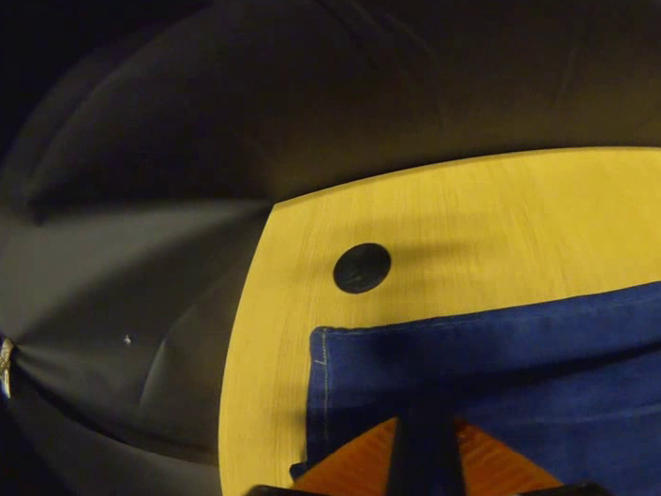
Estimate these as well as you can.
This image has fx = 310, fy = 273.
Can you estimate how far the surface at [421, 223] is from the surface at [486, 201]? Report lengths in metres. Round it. It's about 0.07 metres.
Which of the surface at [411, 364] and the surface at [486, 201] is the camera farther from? The surface at [486, 201] is farther.
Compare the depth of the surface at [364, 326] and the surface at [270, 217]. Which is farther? The more distant is the surface at [270, 217].
